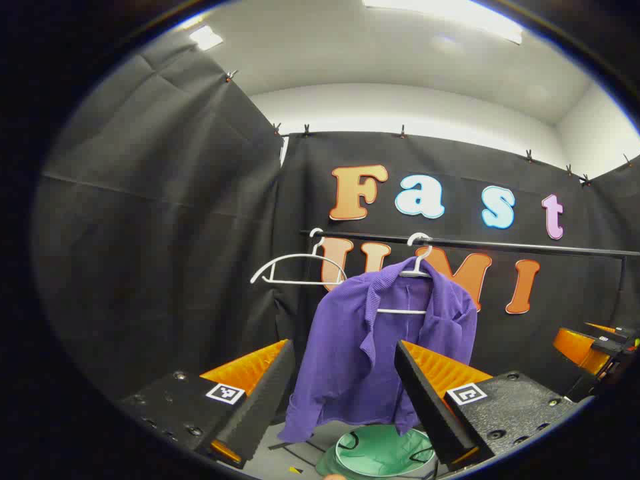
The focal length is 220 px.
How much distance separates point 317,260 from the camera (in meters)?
1.047

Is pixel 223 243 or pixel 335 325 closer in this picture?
pixel 335 325

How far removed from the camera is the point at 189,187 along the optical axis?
24.07 inches

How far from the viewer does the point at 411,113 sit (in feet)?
4.753

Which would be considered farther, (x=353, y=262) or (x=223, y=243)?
(x=353, y=262)

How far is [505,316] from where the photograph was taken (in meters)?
0.613

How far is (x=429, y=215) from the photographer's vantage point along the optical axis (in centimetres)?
83.7

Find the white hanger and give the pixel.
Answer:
[416, 270]

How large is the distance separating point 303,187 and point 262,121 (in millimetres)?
485

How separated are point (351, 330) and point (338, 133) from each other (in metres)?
1.149

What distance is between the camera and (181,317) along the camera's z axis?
1.851 feet

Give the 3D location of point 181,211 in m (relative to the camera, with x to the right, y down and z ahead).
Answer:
(-0.460, -0.105, 0.591)

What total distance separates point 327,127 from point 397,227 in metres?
0.831

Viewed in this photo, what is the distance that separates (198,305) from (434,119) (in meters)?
2.140

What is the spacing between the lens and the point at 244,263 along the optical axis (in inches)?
35.12

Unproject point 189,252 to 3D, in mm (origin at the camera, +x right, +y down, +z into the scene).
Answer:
(-445, 45, 626)

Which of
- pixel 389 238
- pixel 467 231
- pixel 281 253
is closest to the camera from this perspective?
pixel 389 238

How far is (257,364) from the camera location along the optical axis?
0.104 metres
